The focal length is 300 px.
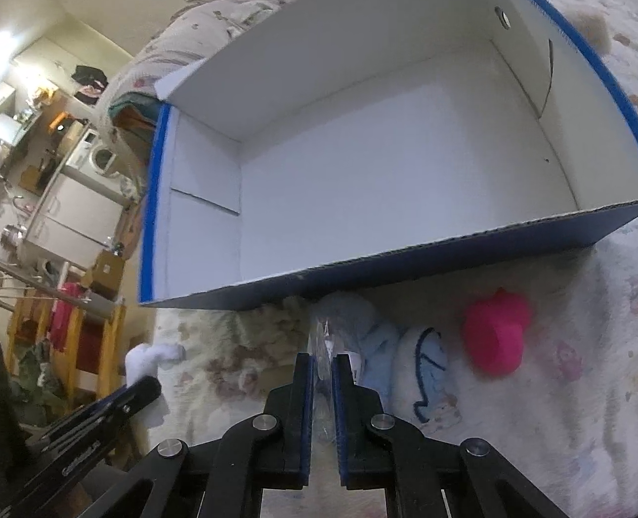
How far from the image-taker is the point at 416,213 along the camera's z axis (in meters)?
0.230

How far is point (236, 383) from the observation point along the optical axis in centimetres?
26.3

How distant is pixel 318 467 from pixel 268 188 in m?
0.275

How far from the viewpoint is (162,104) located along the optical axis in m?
0.273

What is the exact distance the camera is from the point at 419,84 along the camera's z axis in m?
0.249

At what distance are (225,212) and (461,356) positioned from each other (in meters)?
0.272

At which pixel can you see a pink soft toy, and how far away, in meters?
(497, 335), 0.142 meters

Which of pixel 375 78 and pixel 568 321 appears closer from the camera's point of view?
pixel 568 321

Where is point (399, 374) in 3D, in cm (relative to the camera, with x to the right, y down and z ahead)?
(4.6, 6.5, 16.0)

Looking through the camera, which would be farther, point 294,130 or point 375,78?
point 294,130

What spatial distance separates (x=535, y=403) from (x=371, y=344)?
114 mm

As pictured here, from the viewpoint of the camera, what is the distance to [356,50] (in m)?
0.244

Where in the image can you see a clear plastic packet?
[324, 339]

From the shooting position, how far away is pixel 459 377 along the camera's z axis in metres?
0.171

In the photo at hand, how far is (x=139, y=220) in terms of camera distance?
213.4cm

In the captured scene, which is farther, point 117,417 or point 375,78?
point 375,78

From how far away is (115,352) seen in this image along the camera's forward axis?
3.962 feet

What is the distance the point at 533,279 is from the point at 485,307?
5.2 centimetres

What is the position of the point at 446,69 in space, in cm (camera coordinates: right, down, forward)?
(12.1, -18.7, 23.5)
